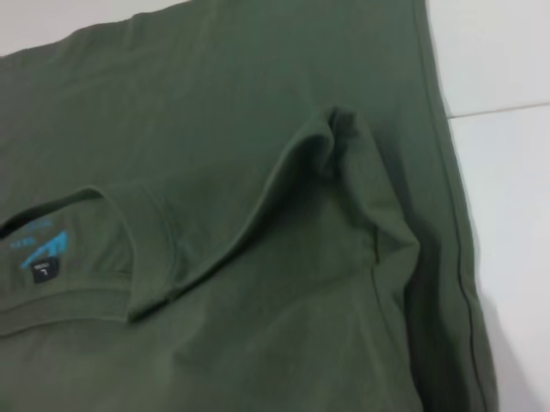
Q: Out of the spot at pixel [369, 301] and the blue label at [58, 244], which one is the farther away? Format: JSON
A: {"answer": "blue label at [58, 244]"}
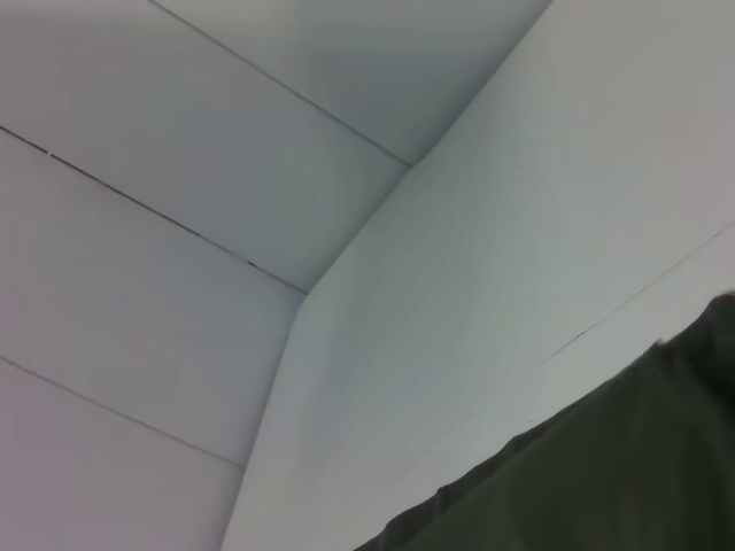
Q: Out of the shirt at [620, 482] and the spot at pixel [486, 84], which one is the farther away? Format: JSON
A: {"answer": "spot at pixel [486, 84]"}
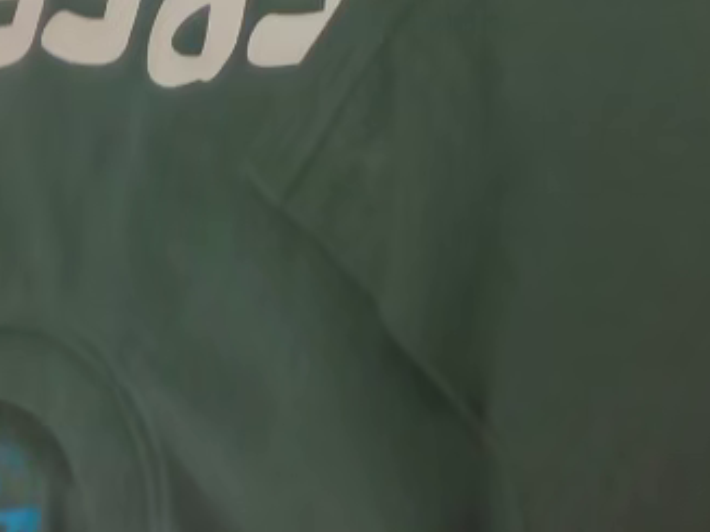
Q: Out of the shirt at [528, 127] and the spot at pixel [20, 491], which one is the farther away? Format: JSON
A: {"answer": "spot at pixel [20, 491]"}
